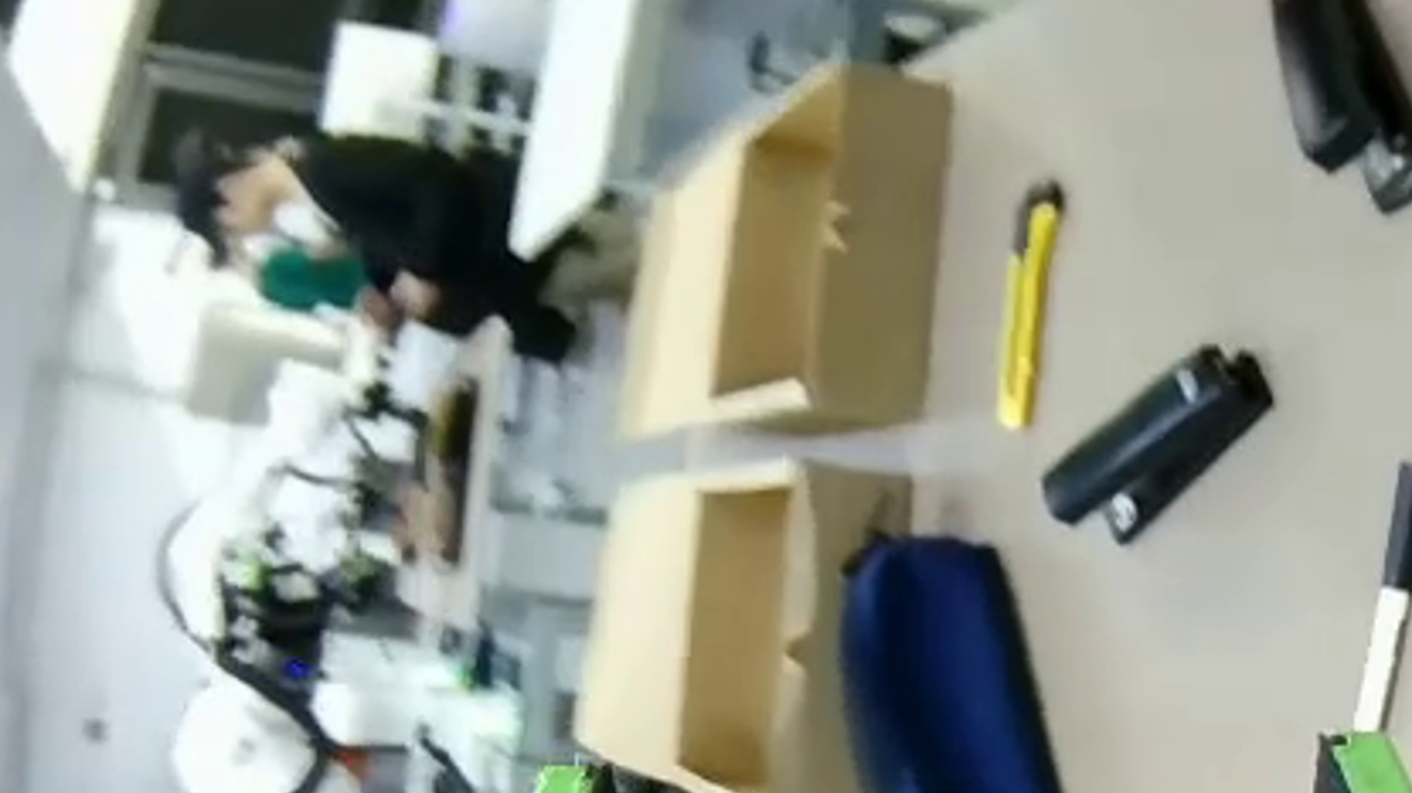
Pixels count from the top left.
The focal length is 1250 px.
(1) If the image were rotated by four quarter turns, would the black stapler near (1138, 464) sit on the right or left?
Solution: Right.
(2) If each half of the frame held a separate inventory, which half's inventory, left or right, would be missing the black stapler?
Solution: Left.
